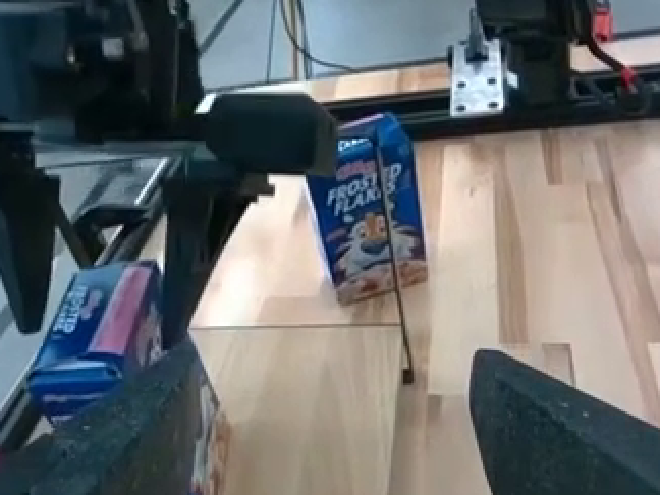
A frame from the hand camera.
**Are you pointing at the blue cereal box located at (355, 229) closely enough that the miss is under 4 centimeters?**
No

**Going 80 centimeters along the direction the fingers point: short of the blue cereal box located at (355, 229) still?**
No

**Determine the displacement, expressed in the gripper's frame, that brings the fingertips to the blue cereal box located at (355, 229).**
Right 4.3 centimeters, then down 7.9 centimeters, then forward 34.2 centimeters

